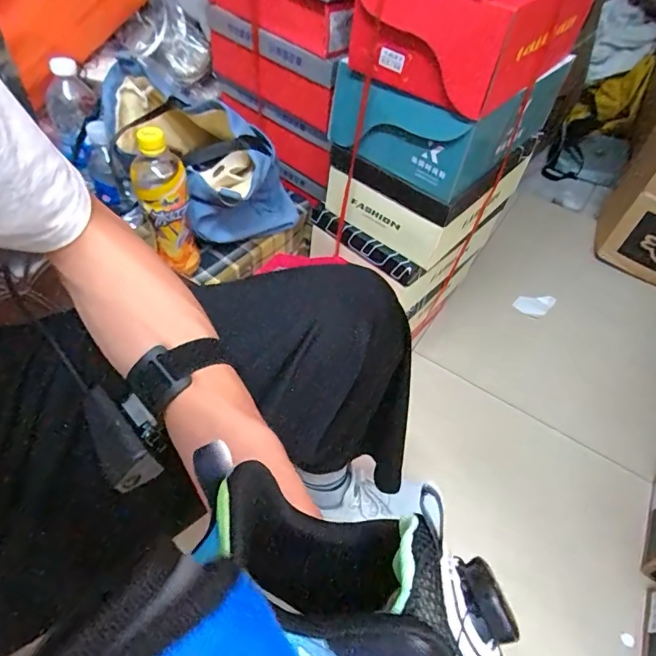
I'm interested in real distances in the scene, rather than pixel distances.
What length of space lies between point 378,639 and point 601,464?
0.894 m

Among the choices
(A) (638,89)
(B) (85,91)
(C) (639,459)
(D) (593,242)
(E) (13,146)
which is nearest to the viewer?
(E) (13,146)

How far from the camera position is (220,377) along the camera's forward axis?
0.981 feet

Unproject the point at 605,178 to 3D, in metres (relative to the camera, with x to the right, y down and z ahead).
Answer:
(0.914, -0.496, 1.522)

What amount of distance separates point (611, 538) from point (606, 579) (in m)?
0.067

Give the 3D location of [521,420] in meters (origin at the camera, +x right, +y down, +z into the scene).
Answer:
(0.389, 0.184, 0.945)

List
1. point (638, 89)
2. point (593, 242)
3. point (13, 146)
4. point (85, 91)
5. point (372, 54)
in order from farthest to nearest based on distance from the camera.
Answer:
1. point (638, 89)
2. point (593, 242)
3. point (85, 91)
4. point (372, 54)
5. point (13, 146)

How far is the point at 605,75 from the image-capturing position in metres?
1.437

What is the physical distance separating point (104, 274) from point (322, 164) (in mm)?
580

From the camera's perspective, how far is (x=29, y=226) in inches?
11.18

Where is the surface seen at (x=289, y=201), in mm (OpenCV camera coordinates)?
(-70, -228, 817)

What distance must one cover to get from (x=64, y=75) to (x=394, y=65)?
460 millimetres

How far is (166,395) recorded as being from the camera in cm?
29.1

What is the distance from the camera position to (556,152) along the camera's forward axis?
141.2 centimetres

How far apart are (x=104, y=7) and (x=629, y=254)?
1.262 meters

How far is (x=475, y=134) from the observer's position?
528 mm

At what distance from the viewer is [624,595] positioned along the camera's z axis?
78.1 centimetres

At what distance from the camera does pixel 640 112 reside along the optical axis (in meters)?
1.482

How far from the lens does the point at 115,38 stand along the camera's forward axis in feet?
2.701

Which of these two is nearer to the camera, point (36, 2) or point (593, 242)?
point (36, 2)

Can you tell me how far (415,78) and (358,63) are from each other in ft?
0.311

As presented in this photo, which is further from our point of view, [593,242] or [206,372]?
[593,242]

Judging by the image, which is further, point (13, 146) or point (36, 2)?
point (36, 2)
